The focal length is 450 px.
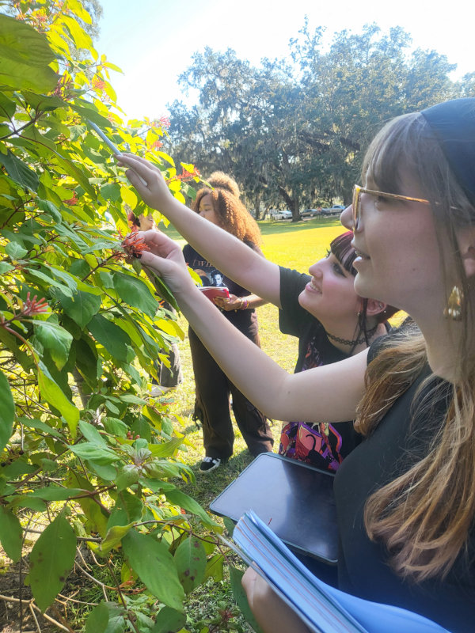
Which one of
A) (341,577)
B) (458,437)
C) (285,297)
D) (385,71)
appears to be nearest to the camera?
(458,437)

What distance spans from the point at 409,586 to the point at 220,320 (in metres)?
0.78

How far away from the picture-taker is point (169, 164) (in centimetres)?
210

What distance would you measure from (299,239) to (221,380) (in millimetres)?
17019

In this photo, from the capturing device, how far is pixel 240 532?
2.27 feet

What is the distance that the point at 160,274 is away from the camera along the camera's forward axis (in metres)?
1.30

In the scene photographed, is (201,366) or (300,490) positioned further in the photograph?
(201,366)

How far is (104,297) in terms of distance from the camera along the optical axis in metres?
1.30

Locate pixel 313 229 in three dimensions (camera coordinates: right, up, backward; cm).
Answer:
(434, 498, -2561)

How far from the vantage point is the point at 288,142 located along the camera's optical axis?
38.2m

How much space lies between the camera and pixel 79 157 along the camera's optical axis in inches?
60.6

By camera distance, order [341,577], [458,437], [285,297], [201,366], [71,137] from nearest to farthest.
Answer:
[458,437] < [341,577] < [71,137] < [285,297] < [201,366]

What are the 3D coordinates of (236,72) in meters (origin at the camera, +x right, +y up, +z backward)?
(-0.11, 21.83, -39.84)

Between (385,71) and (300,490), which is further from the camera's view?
(385,71)

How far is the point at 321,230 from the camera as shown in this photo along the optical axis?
79.6 feet

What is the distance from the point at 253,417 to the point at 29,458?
2.29 m

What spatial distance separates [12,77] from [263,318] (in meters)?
7.61

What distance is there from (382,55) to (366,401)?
148ft

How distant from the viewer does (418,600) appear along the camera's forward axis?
84 centimetres

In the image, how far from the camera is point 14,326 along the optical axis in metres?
0.86

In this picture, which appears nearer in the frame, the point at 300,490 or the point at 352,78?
the point at 300,490

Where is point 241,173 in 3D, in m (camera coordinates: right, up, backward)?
(0.37, 12.14, -37.88)

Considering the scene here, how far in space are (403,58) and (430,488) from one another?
149ft
